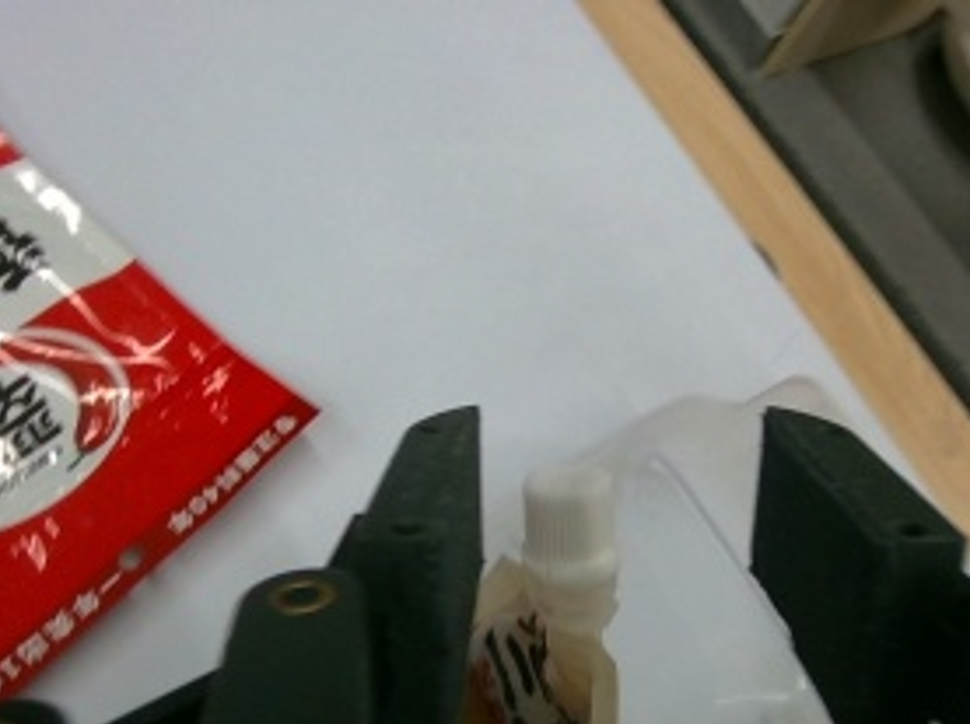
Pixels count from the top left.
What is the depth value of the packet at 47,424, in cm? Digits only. 26
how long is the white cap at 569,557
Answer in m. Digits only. 0.03
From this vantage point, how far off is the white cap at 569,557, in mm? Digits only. 137
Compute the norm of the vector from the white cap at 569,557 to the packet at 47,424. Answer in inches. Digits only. 9
